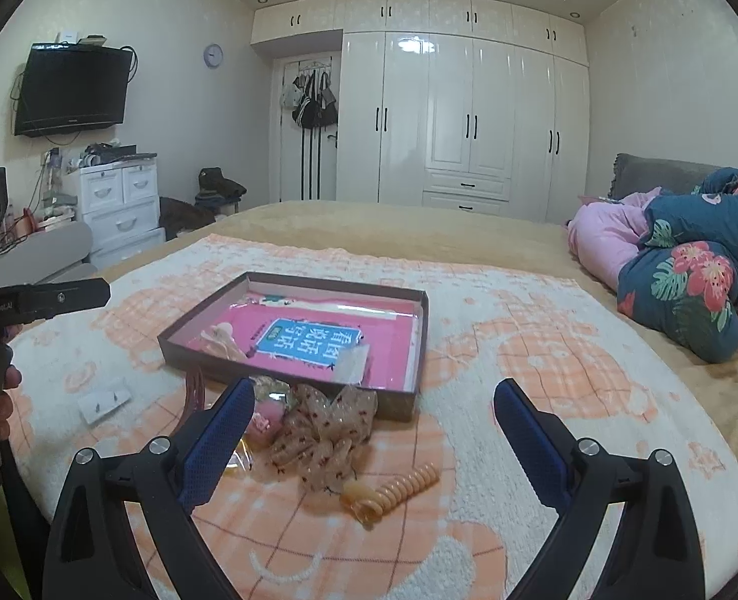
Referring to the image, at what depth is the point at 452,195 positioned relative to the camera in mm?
2555

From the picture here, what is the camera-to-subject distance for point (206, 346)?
320 mm

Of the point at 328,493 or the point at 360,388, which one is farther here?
the point at 360,388

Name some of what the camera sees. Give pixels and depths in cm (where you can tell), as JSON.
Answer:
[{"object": "orange spiral hair tie", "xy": [392, 492]}, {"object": "small white packet", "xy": [104, 399]}, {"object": "shallow brown box", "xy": [397, 399], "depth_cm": 25.9}, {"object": "sheer scrunchie", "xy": [327, 434], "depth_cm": 21.0}, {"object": "wall TV", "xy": [71, 91]}]

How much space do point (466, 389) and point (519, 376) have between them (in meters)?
0.076

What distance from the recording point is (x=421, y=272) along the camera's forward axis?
2.066ft

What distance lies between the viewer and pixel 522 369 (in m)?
0.336

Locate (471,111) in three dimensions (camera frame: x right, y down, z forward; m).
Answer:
(0.882, -1.638, 2.214)

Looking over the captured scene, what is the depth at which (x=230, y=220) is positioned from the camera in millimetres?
1119

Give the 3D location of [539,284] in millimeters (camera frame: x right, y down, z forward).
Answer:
(383, -34, 620)

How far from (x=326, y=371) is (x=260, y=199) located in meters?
3.352

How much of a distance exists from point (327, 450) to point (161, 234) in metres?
1.788

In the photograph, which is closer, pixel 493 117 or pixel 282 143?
pixel 493 117

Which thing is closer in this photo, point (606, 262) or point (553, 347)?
point (553, 347)

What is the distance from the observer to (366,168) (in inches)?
102.23

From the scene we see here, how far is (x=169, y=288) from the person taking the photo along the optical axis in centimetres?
50.3

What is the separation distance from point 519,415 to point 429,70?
2.927 meters

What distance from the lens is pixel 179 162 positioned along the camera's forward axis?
1884mm
